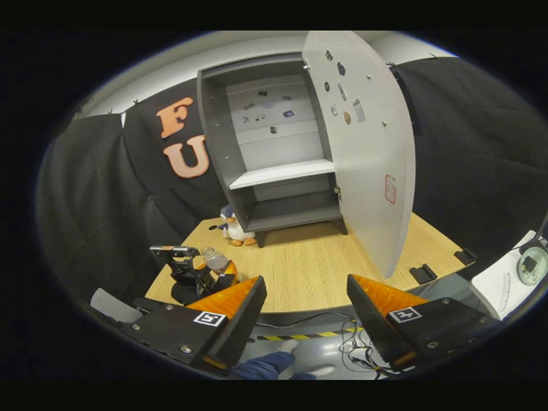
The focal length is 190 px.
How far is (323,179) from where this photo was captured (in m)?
0.95

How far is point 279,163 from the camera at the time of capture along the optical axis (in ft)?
2.85

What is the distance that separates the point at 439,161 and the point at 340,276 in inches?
38.00

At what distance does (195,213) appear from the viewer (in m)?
1.21

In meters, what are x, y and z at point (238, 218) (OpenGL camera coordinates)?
(-0.147, -0.059, -0.731)

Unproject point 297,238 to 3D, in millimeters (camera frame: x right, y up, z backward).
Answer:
(104, -174, -814)

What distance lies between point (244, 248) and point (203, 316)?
0.80m

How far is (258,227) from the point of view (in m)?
0.78

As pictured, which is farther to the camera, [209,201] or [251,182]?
[209,201]

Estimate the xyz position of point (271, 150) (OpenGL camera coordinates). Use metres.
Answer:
(-0.018, 0.300, -0.837)

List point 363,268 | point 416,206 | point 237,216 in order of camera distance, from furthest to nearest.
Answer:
point 416,206 > point 237,216 > point 363,268

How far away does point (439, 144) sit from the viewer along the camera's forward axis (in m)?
0.66

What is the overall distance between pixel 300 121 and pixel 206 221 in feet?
3.14

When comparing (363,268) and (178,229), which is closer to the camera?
(363,268)

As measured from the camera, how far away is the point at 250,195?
0.92 metres

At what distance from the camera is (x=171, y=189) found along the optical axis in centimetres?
109.9

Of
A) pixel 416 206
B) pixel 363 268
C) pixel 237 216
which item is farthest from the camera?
pixel 416 206

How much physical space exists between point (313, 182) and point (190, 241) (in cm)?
83.6

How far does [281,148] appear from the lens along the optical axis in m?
0.83

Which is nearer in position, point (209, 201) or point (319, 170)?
point (319, 170)

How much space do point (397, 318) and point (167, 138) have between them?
51.65 inches

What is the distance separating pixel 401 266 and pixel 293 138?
0.77m

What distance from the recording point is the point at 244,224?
2.485ft
